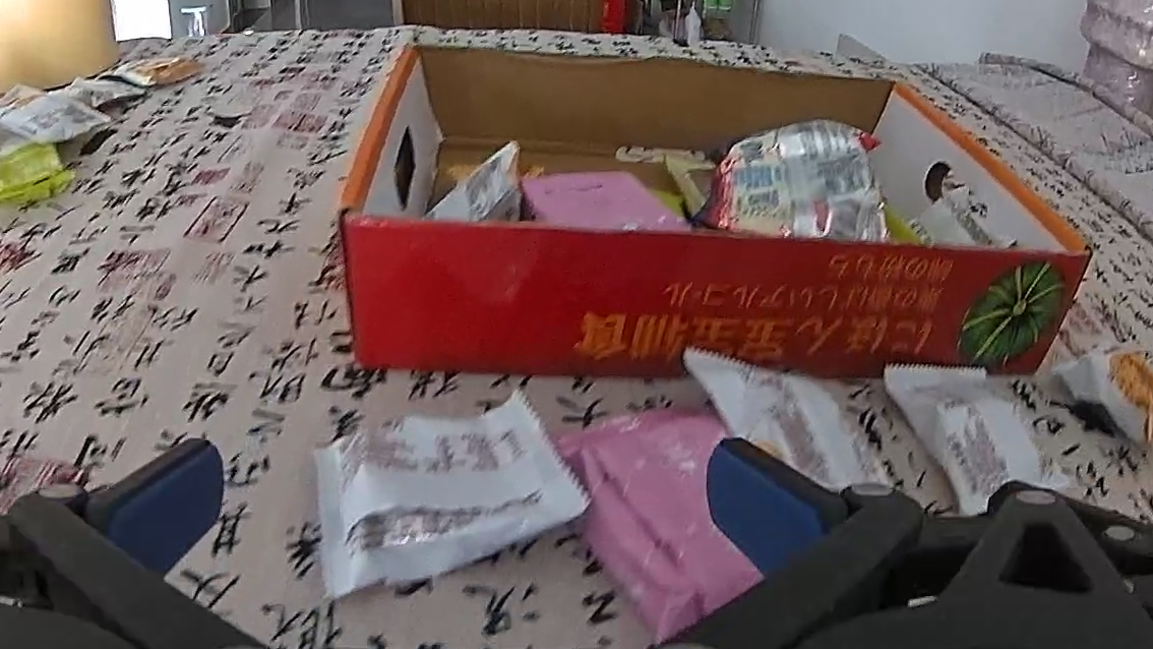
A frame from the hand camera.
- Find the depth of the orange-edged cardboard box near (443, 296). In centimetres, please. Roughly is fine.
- 28 cm.
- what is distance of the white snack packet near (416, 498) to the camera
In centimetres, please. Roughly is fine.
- Roughly 22 cm from the viewpoint.
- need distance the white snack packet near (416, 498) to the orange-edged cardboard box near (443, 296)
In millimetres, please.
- Estimated: 81 mm.
